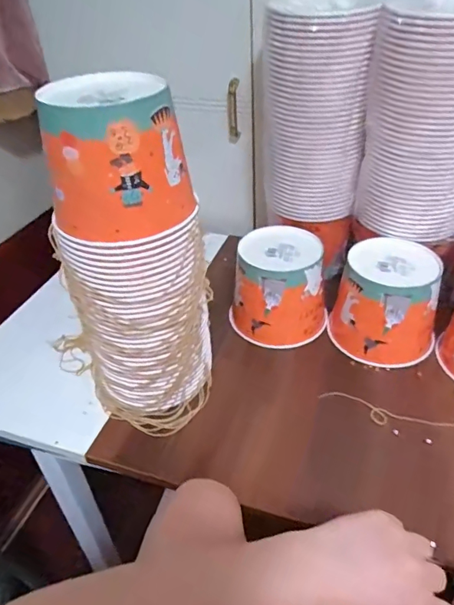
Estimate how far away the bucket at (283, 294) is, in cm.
74.6
